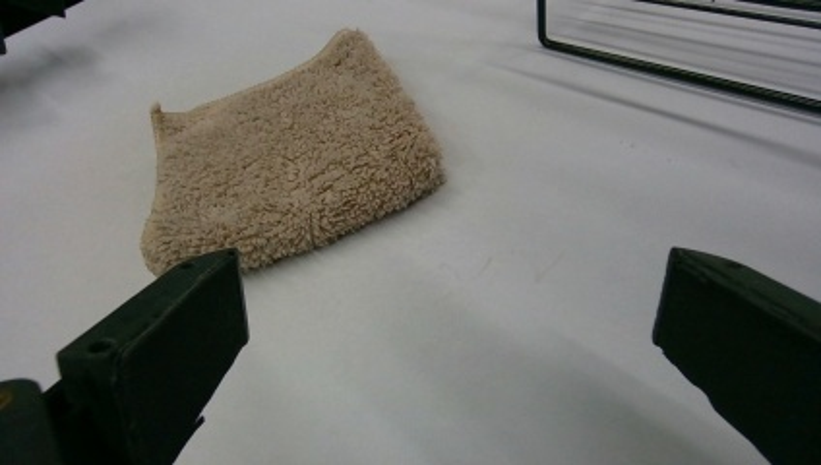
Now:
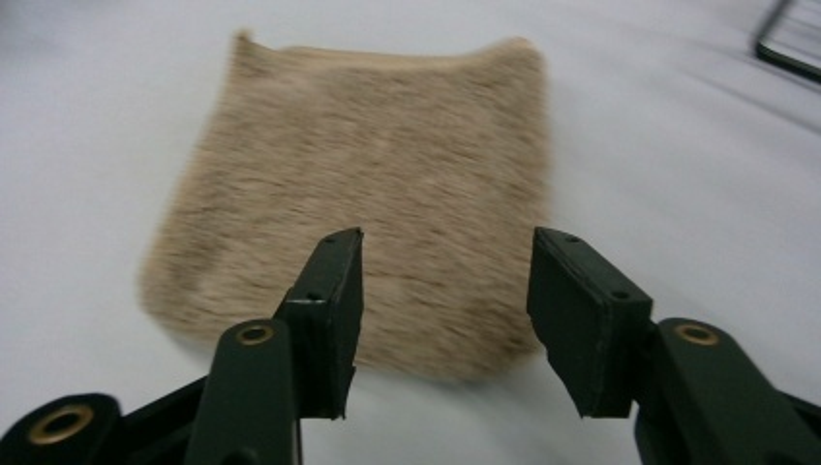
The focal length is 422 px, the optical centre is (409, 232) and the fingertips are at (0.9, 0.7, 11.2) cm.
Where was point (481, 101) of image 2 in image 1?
[337, 71]
